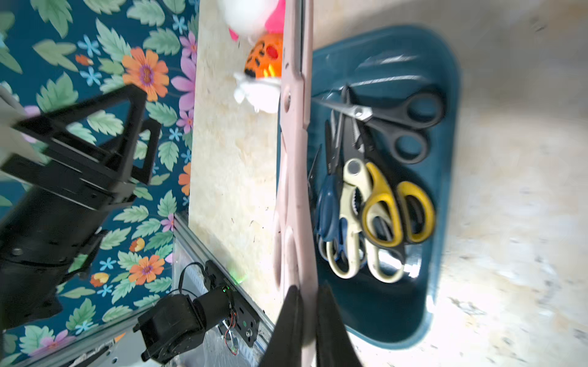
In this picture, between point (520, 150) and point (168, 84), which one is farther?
point (168, 84)

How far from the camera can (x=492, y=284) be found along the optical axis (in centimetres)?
17.5

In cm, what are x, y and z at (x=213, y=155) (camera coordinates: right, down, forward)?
(-17.9, -5.2, 44.4)

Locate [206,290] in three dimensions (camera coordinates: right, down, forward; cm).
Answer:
(-22.6, 25.3, 51.3)

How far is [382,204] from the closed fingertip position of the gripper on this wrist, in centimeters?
14.4

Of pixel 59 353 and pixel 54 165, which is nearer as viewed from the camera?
pixel 54 165

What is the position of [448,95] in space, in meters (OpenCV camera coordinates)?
(0.128, -0.068, 0.175)

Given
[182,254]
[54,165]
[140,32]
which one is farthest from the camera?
[182,254]

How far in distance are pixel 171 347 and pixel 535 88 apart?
526 mm

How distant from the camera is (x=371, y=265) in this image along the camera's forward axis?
0.213 m

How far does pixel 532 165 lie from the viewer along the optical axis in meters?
0.155

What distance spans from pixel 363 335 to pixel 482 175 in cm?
16.7

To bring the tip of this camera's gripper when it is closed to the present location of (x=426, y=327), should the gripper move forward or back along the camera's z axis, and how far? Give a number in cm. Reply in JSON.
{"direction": "forward", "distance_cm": 5.9}

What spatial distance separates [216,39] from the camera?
400 mm

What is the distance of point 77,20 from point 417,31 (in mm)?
582

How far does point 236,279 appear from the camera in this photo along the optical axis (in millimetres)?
430

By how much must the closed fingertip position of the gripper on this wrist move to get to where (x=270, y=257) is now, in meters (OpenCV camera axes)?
(-0.047, 0.071, 0.259)

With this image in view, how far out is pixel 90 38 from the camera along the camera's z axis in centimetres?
40.4

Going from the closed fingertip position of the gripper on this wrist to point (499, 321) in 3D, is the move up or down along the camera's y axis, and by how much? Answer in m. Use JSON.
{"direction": "down", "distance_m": 0.061}

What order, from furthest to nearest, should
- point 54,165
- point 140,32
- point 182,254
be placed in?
1. point 182,254
2. point 140,32
3. point 54,165

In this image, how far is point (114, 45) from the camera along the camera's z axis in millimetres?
428

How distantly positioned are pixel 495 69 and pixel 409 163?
91 mm

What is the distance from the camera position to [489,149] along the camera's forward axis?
16.9 cm

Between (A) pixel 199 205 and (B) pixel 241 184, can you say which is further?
(A) pixel 199 205

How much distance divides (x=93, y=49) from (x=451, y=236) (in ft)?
2.172

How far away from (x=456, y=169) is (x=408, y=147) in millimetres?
43

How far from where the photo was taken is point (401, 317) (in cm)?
19.3
